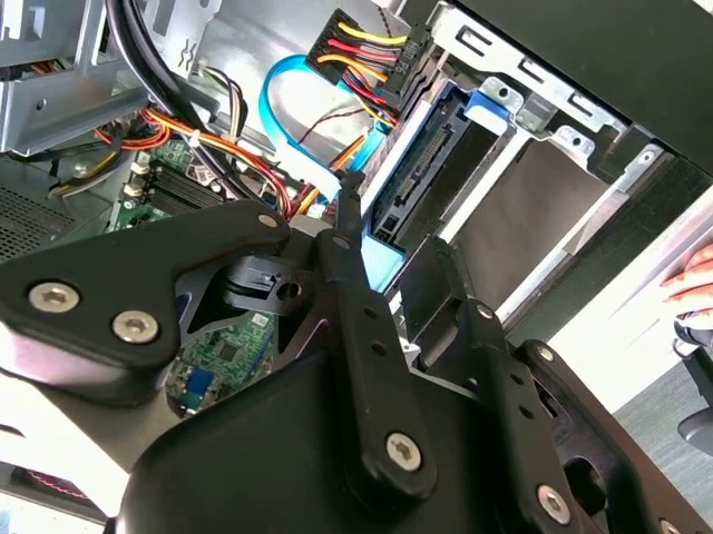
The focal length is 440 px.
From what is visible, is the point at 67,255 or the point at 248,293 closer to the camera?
the point at 67,255

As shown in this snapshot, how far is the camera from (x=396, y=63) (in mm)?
139

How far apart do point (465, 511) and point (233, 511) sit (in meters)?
0.035

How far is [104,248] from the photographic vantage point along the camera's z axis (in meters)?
0.077

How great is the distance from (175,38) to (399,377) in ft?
0.833

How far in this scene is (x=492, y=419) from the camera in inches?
3.29

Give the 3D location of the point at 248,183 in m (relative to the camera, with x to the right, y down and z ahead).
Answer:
(-0.079, -0.061, 0.327)

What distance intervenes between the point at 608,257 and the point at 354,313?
13.7cm

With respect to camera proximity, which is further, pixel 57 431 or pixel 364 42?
pixel 364 42

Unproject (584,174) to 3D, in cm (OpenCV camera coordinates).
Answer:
(11.1, -4.4, 21.3)

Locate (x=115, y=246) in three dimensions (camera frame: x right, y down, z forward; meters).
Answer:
(-0.043, -0.003, 0.079)

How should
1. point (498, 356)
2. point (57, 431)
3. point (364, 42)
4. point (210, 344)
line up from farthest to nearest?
point (210, 344) > point (364, 42) > point (498, 356) > point (57, 431)

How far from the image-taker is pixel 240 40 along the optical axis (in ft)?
0.995

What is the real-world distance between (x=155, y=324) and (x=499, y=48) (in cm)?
13.8

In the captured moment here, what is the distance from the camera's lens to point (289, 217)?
288 millimetres

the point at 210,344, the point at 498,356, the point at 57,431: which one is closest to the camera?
the point at 57,431

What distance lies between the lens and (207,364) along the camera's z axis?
1.437ft

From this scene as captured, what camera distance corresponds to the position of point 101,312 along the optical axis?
0.216 feet

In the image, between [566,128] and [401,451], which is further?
[566,128]

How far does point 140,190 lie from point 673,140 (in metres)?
0.328

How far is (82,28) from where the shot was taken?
19.9cm

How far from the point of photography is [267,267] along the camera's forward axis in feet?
0.347

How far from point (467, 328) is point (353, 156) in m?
0.177
